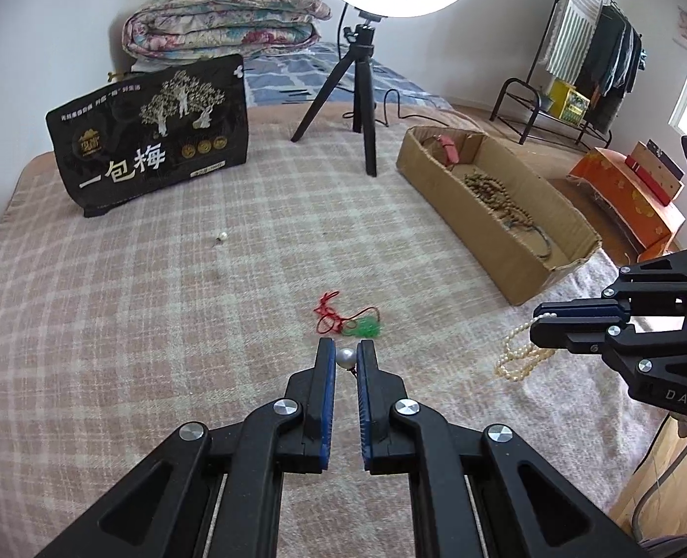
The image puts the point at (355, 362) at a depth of twelve centimetres.
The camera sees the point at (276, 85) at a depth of sixty-three centimetres.
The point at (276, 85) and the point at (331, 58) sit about forty-eight centimetres from each other.
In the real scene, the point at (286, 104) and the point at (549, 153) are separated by one hundred ninety-six centimetres, point to point.
